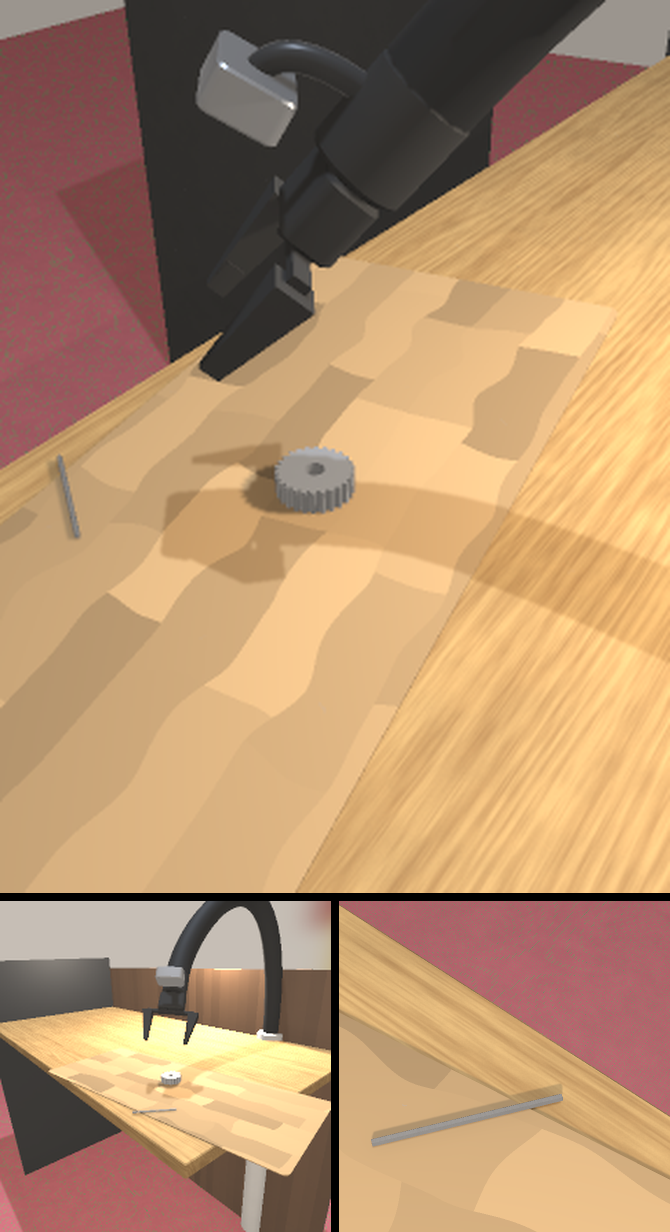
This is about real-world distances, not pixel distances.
line length point (x=586, y=988) to point (x=480, y=1052): 126.3 cm
point (x=586, y=988) z-depth: 150.7 cm
point (x=463, y=1016) distance from viewpoint: 28.7 cm
point (x=484, y=999) vs point (x=385, y=1183) depth delta: 5.8 cm
measured depth of point (x=480, y=1052): 27.7 cm
